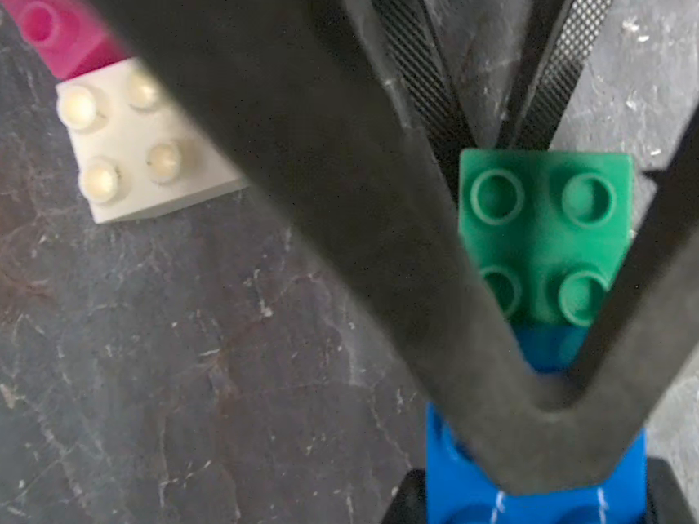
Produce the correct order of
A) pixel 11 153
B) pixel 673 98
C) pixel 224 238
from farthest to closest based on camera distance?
pixel 11 153, pixel 224 238, pixel 673 98

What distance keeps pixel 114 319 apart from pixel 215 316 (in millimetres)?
29

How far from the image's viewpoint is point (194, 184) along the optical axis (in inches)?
5.69

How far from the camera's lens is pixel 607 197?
81 mm

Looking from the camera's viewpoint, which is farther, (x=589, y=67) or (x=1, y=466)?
(x=1, y=466)

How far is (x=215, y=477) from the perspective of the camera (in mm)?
174

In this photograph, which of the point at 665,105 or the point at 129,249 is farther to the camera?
the point at 129,249

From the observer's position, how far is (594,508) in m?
0.072

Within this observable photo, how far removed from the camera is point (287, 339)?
16.0 cm

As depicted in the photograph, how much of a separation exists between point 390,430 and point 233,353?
46mm

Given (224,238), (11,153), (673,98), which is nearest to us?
(673,98)

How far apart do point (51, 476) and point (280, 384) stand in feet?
0.236

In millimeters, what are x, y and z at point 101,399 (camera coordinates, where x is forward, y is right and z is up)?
(183, -62, -33)

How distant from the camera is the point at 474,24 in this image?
128 mm

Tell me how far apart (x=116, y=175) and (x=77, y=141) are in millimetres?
14

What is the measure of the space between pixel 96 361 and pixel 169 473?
0.035 m

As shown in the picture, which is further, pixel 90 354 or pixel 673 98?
pixel 90 354

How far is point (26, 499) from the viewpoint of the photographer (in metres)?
0.197

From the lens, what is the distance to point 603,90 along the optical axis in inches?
4.65

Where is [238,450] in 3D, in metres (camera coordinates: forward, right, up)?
(0.170, -0.026, -0.046)

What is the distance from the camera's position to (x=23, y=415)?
193 mm

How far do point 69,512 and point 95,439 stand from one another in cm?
2.2

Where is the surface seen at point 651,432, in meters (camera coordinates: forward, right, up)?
(0.127, 0.074, -0.041)
